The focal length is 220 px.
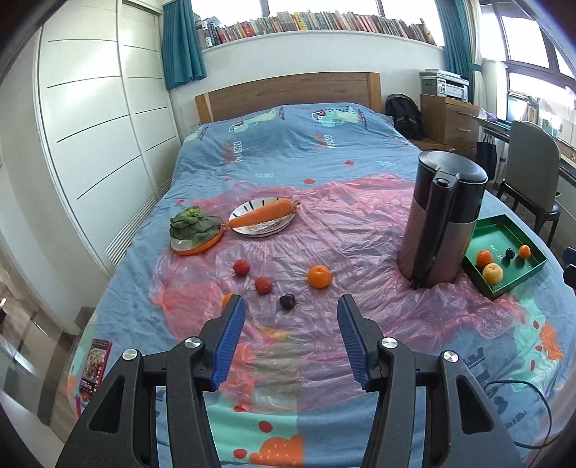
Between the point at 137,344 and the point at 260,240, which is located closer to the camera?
the point at 137,344

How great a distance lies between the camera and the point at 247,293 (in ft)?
1.406

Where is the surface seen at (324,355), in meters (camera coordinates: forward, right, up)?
(0.305, 0.055, -0.172)

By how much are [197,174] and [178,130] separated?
1.023 metres

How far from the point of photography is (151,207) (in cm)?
125.3

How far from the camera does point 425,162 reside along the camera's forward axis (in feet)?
0.923

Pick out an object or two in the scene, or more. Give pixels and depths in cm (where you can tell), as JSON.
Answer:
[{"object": "carrot", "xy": [264, 215], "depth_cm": 59.4}, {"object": "phone", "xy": [94, 365]}, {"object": "green tray", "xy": [518, 281]}, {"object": "small orange", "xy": [227, 299]}, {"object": "dark plum", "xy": [288, 301], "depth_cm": 38.5}]

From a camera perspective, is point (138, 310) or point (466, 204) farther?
point (138, 310)

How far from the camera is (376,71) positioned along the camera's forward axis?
136.6 centimetres

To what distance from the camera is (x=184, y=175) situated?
111.0 centimetres

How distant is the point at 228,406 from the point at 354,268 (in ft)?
1.136

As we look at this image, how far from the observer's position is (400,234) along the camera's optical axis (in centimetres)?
47.8

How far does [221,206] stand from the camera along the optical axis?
0.705 meters

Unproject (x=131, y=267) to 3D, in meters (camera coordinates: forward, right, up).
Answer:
(0.552, -0.484, -0.074)

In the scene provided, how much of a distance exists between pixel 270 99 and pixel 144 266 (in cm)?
159.9

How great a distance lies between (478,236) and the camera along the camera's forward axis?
43.4 cm

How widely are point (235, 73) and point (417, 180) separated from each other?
1820mm

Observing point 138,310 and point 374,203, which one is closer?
point 138,310
